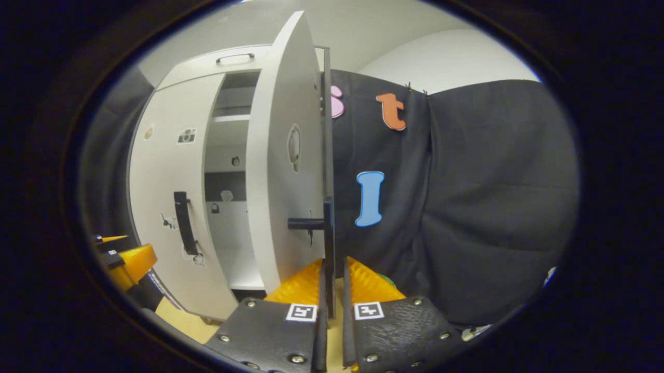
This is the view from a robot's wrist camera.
Does the spot at x=347, y=168 lie beyond 2000 millimetres of the camera?
Answer:
No.
Kindly provide the distance between the spot at x=320, y=298 and the spot at x=384, y=300. Roughly is fine. Write numbers in words.
Answer:
Thirty-seven millimetres.
Next, the distance between the spot at x=240, y=205 and the spot at x=347, y=168. Roughly is fine. Write numbers in words.
Answer:
Four hundred sixty-four millimetres.
How far is the spot at x=384, y=300 from where the picture was taken? Roughly is fine. Write numbers in words.
Answer:
Seventy-three millimetres.
